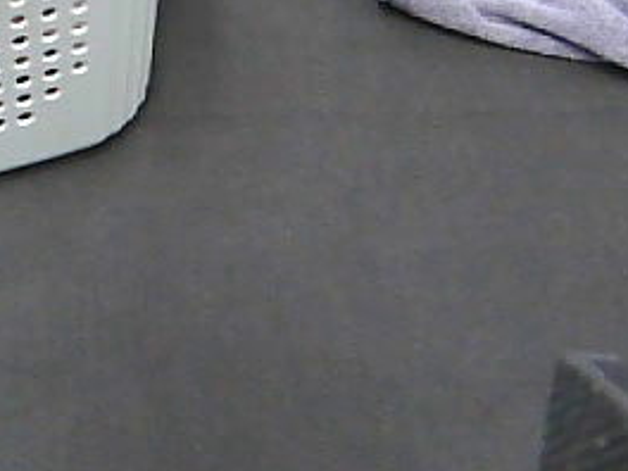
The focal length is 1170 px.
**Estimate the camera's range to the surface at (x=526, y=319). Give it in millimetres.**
435 millimetres

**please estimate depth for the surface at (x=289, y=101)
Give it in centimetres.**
48.1 centimetres

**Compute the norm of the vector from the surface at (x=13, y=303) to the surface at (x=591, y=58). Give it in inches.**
10.5 inches

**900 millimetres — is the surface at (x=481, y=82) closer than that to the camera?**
Yes

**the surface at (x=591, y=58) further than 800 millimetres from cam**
No

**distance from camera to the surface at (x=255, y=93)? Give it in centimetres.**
48.0 centimetres

